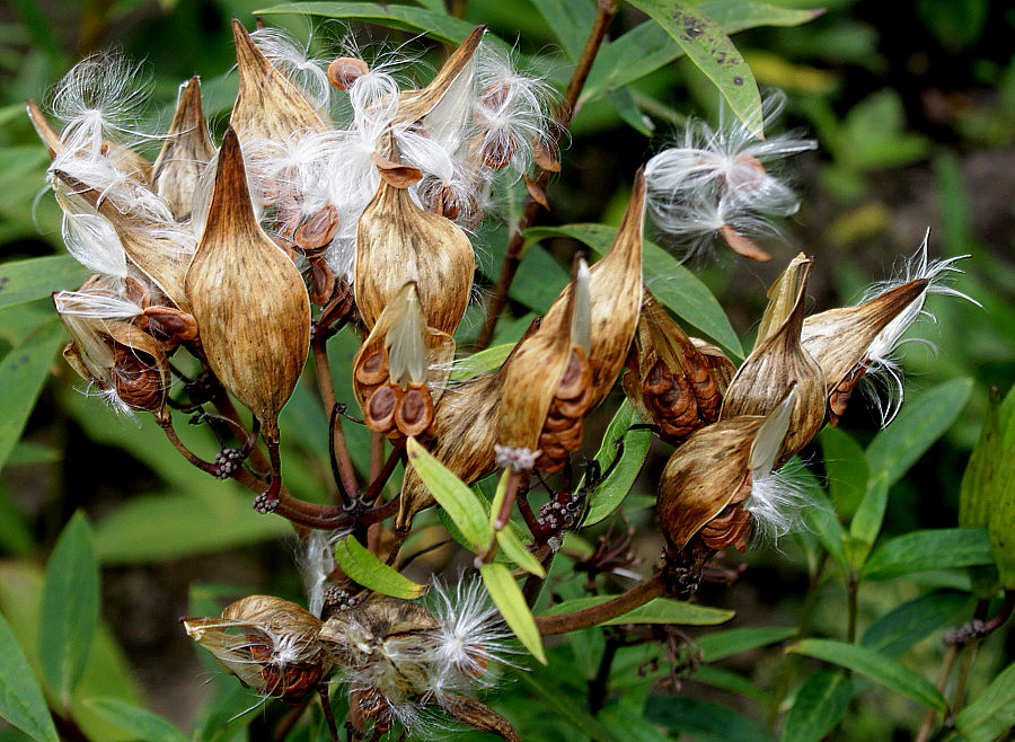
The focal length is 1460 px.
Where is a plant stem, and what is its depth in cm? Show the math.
Location: (602, 609)
Edge pixels: (539, 632), (663, 586)
Size in pixels = √((663 − 539)² + (632 − 586)²) = 132 px
Real size ≈ 2.4 cm
Distance = focal length × real size ÷ size in pixels = 1460 × 2.4 ÷ 132 = 26.5 cm
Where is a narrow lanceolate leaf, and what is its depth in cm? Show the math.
Location: (70, 609)
Edge pixels: (63, 704), (79, 512)
Size in pixels = √((79 − 63)² + (704 − 512)²) = 193 px
Real size ≈ 5.3 cm
Distance = focal length × real size ÷ size in pixels = 1460 × 5.3 ÷ 193 = 40.1 cm
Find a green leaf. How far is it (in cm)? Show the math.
Location: (663, 282)
Edge pixels: (530, 228), (742, 347)
Size in pixels = √((742 − 530)² + (347 − 228)²) = 243 px
Real size ≈ 5.2 cm
Distance = focal length × real size ÷ size in pixels = 1460 × 5.2 ÷ 243 = 31.2 cm
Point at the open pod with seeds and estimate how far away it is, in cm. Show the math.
Location: (247, 305)
Edge pixels: (227, 132), (271, 508)
Size in pixels = √((271 − 227)² + (508 − 132)²) = 379 px
Real size ≈ 6.7 cm
Distance = focal length × real size ÷ size in pixels = 1460 × 6.7 ÷ 379 = 25.8 cm
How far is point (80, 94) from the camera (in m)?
0.314
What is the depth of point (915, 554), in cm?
34.5
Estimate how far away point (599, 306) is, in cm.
24.5
